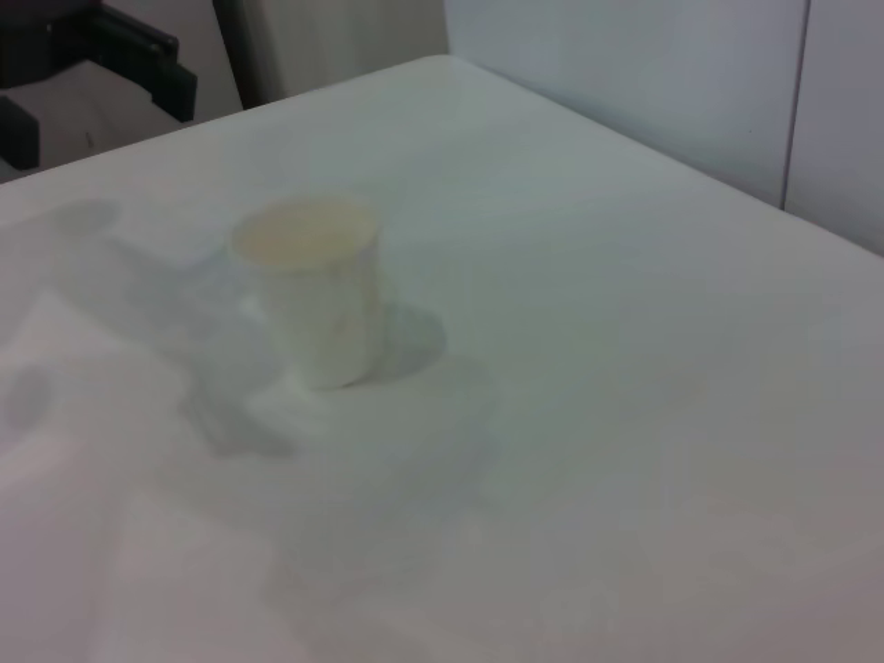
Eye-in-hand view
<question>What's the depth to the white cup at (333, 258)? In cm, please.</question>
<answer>The white cup at (333, 258) sits about 38.4 centimeters away.</answer>
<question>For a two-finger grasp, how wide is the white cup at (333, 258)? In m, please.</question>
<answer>Around 0.060 meters, I'd say.</answer>
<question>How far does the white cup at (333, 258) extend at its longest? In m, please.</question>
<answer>I'd say 0.096 meters.</answer>
